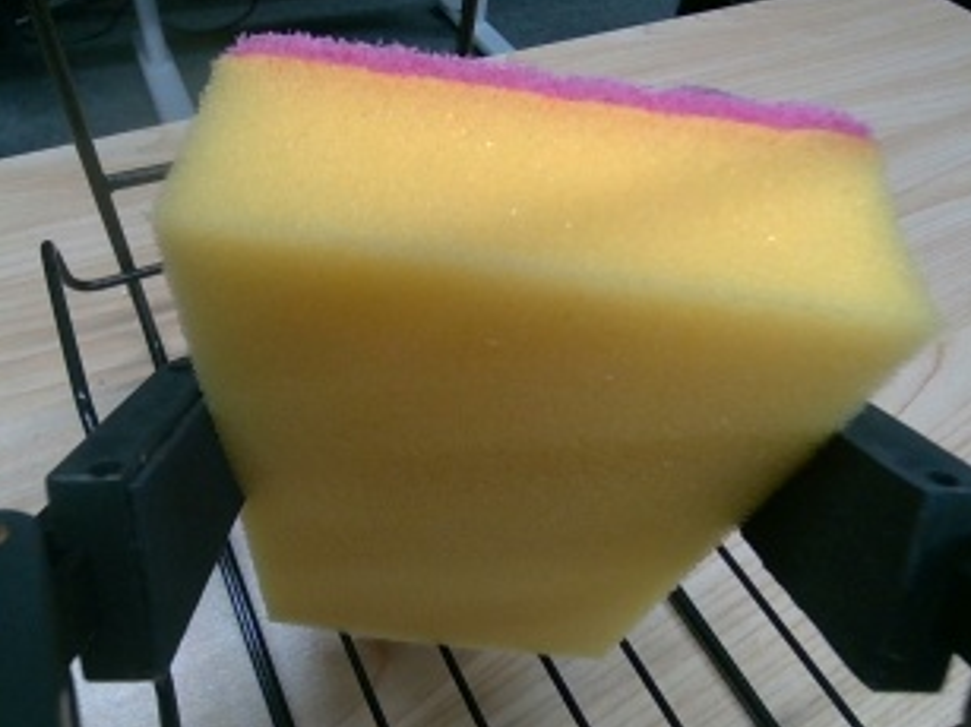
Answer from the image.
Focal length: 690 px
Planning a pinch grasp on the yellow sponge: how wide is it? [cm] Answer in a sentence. I'd put it at 5.8 centimetres.
